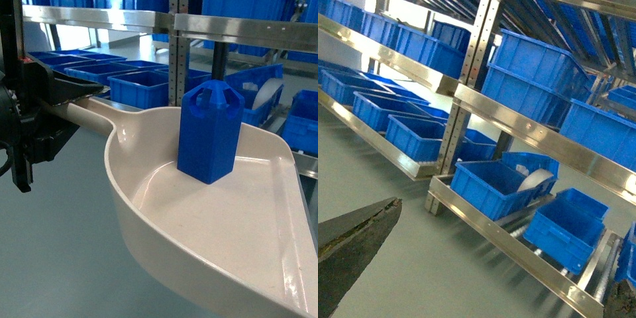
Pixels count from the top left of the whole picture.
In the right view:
Operator: What's the distance to the open blue crate @ (487, 189) from the camera position?
Robot: 1.35 meters
Operator: What's the distance to the surface at (622, 300) from the camera position?
Robot: 0.08 meters
Operator: What's the distance to the surface at (582, 261) from the camera position?
Robot: 1.06 meters
Operator: What's the distance to the surface at (539, 92) from the camera position?
Robot: 1.22 meters
